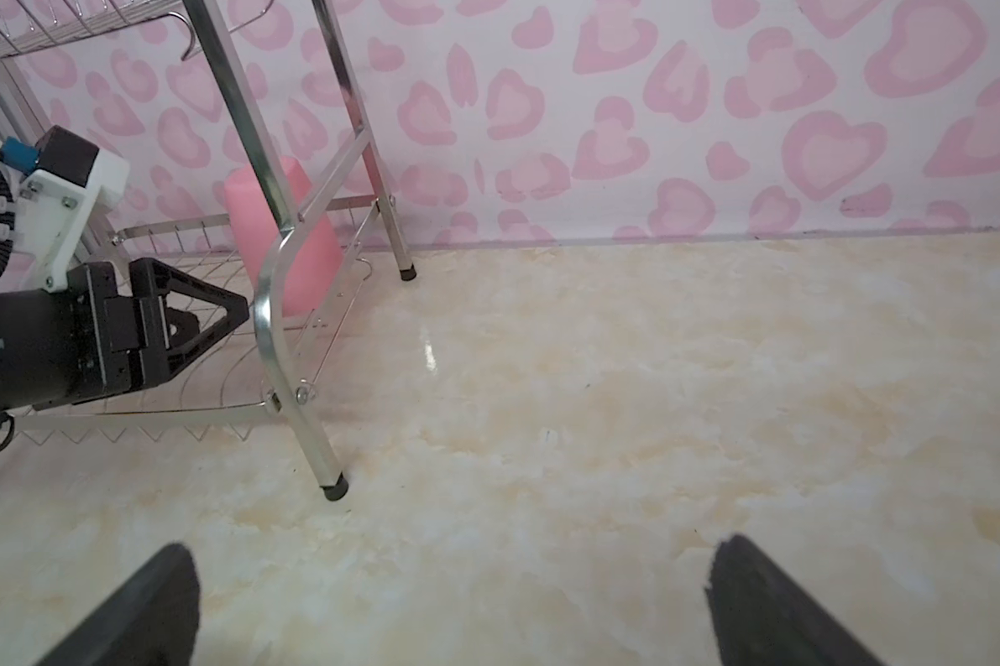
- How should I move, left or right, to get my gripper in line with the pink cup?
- Looks like left.
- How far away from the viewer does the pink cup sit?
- Roughly 0.433 metres from the viewpoint.
